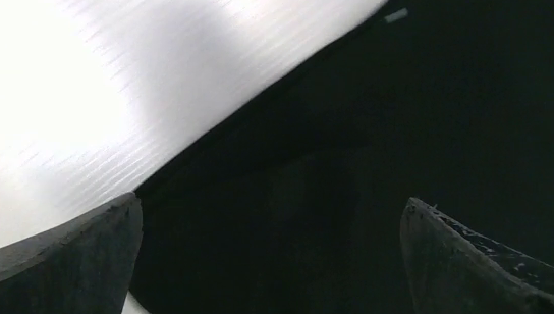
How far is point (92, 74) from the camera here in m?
0.204

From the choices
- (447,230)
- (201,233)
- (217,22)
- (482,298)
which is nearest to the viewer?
(482,298)

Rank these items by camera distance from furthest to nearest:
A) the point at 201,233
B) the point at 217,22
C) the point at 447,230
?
the point at 201,233 → the point at 217,22 → the point at 447,230

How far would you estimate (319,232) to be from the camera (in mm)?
250

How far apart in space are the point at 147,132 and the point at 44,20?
0.214 feet

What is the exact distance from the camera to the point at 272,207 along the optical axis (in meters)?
0.239

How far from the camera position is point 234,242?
0.242 meters

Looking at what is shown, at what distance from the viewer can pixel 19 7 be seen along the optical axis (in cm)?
19.0

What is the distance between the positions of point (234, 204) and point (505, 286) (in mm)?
171

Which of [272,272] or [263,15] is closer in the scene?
[263,15]

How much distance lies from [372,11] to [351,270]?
147mm

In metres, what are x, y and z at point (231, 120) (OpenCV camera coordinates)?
(-0.023, -0.018, 0.222)

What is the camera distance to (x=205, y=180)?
0.753 ft

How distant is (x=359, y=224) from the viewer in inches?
9.98

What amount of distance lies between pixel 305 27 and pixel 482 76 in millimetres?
105

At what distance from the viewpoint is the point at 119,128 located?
0.214 metres

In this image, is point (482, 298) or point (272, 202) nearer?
point (482, 298)

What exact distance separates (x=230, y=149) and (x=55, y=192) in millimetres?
88

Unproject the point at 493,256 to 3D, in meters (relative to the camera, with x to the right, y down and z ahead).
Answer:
(0.046, 0.021, 0.092)

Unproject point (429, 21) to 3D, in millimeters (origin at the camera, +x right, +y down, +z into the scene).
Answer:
(79, -70, 223)

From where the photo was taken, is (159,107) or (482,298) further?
(159,107)

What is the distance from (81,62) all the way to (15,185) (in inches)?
2.69

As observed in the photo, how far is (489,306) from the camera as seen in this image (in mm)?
82
